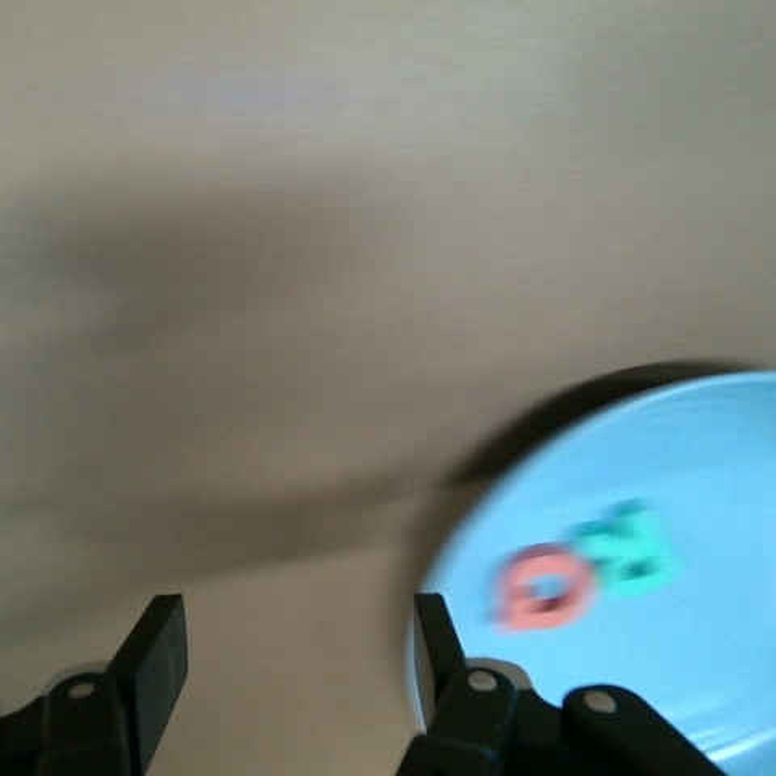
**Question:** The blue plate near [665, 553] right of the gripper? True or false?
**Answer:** true

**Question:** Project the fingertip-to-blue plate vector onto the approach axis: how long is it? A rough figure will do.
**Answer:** ~54 millimeters

